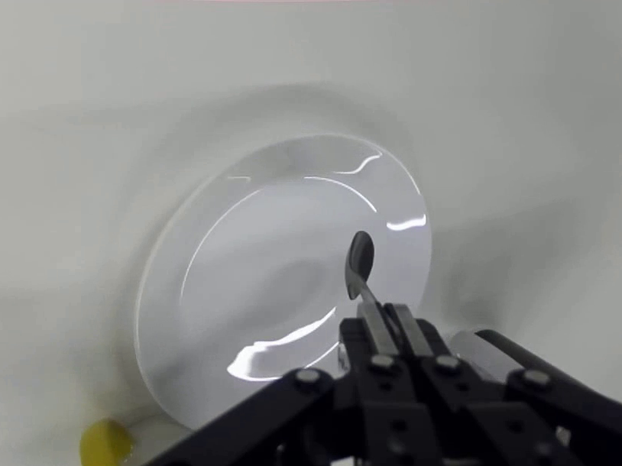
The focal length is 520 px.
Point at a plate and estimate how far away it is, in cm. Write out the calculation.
Location: (251, 266)
Edges: (135, 325), (426, 210)
Size in pixels = √((426 − 135)² + (325 − 210)²) = 313 px
True size ≈ 17.9 cm
Depth = focal length × true size ÷ size in pixels = 520 × 17.9 ÷ 313 = 29.7 cm
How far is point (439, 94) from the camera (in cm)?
30.5
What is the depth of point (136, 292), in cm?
26.4
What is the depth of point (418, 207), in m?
0.310
